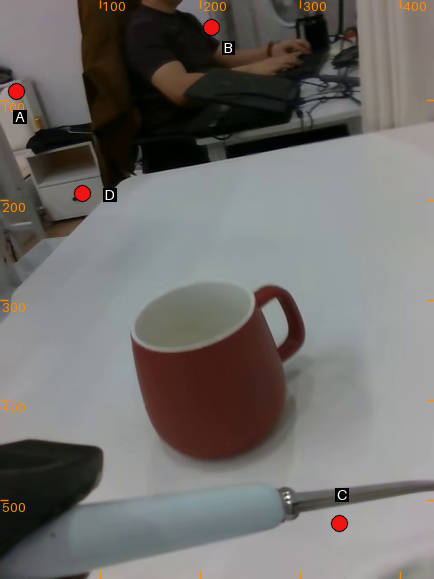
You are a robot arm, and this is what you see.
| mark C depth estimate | 0.9 feet |
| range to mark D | 11.3 feet |
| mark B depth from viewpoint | 10.0 feet |
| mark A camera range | 11.6 feet |
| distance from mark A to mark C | 12.3 feet |
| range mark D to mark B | 4.0 feet |
